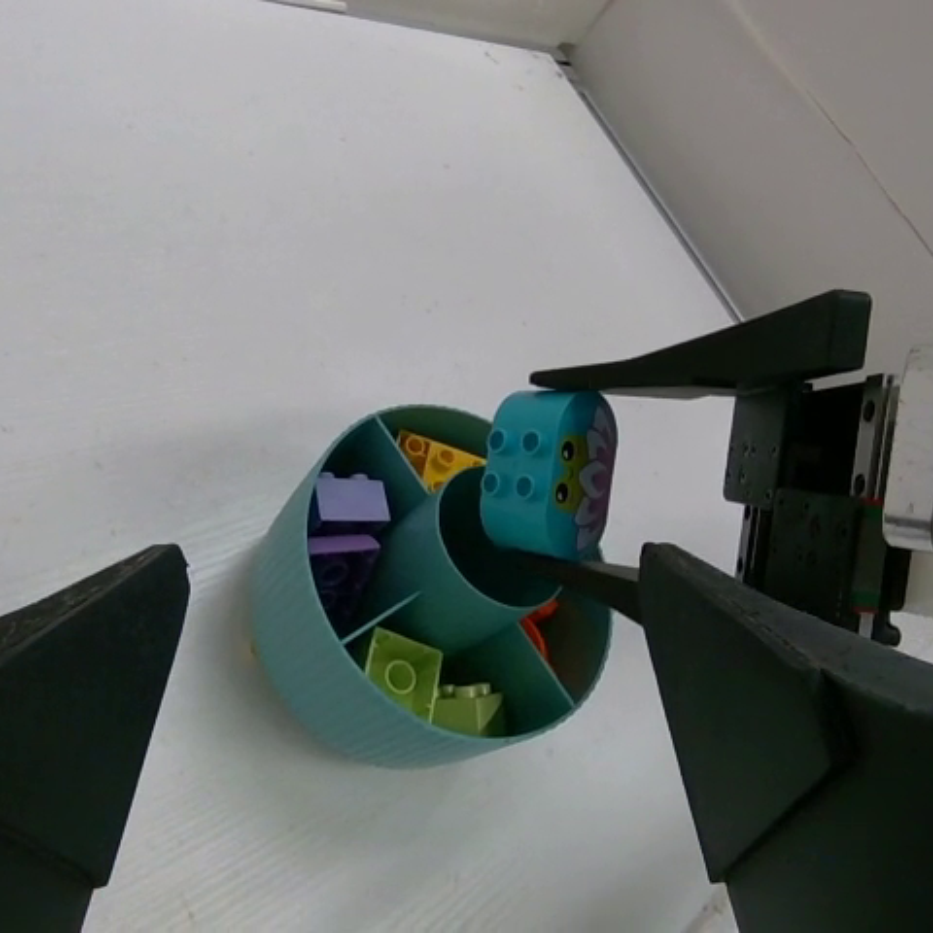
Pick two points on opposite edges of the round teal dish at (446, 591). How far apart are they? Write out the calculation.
True span ≈ 14.4 cm
Opposite edges: (320, 460), (502, 745)
Apparent span = √((502 − 320)² + (745 − 460)²) = 338 px
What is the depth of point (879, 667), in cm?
8.3
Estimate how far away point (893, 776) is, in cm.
6.7
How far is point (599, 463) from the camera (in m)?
0.284
